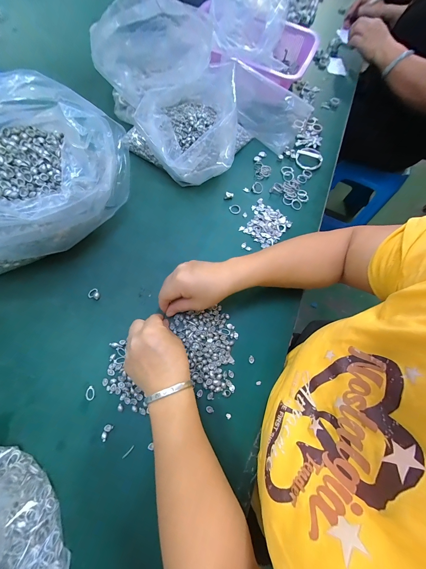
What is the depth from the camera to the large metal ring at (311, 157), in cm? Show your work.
Opposite edges: (294, 159), (322, 159)
True span parallel to the image plane ≈ 6.2 cm
Span in the image = 322 - 294 = 28 px
Focal length ≈ 220 px
Distance from the camera = focal length × true span / span in the image = 220 × 6.2 / 28 = 48.7 cm
